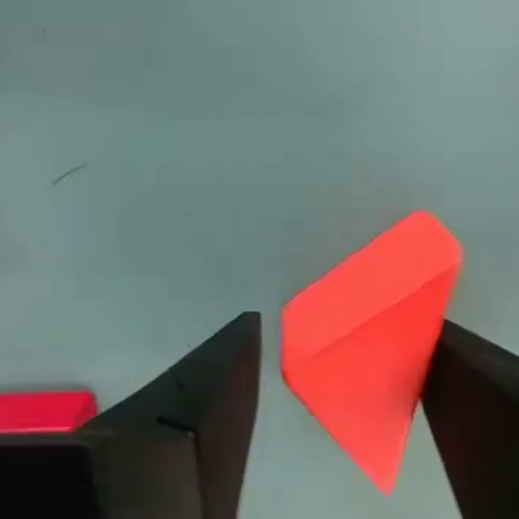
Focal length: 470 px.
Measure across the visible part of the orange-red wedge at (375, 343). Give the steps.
Real size ~ 2.9 cm
Endpoints: (283, 315), (429, 360)
Size in the image = sqrt((429 - 283)**2 + (360 - 315)**2) = 153 px
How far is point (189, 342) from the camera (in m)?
0.129
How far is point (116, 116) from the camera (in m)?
0.107
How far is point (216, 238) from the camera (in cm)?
11.8
